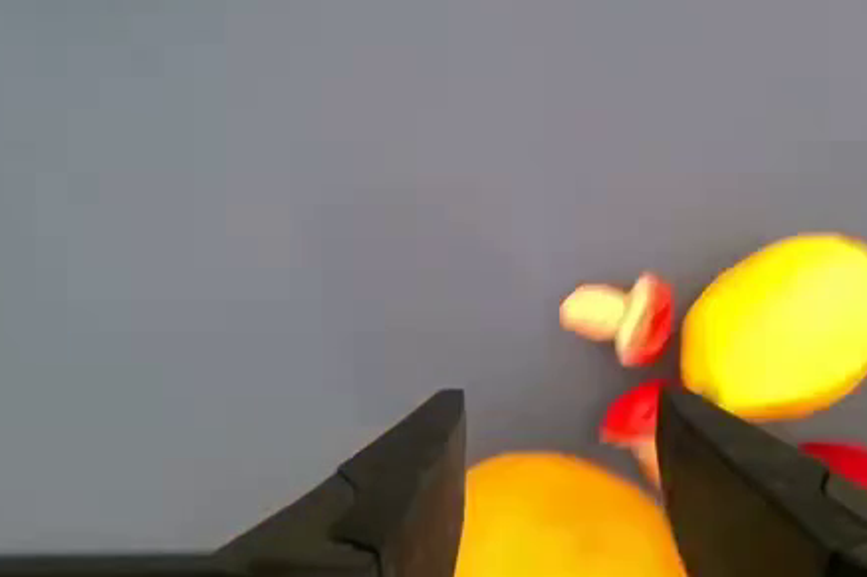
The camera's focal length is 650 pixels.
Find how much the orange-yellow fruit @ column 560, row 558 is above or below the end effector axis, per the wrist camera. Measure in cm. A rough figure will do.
Down: 6 cm
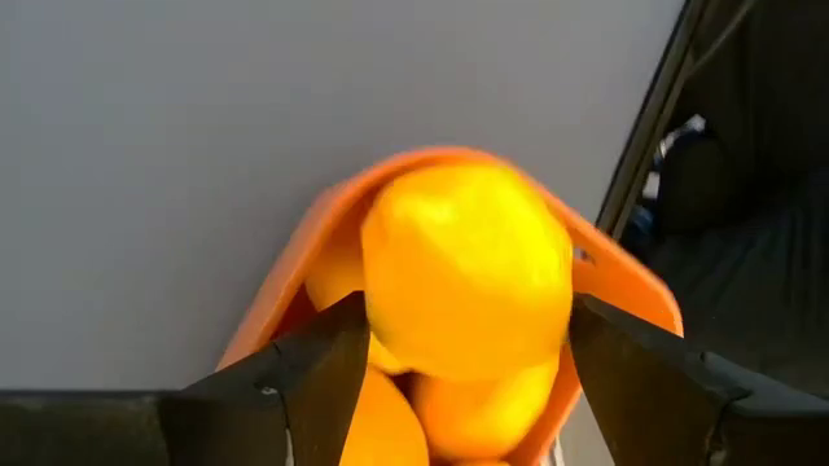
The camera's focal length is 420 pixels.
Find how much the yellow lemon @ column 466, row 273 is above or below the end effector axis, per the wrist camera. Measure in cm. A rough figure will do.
Up: 2 cm
